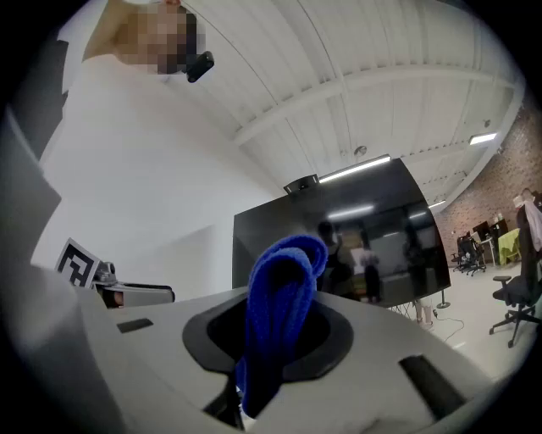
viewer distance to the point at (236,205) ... 129 centimeters
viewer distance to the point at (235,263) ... 82 centimeters
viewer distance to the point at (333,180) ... 65 centimeters
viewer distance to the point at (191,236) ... 79 centimeters
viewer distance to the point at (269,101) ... 115 centimeters
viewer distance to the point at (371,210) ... 51 centimeters
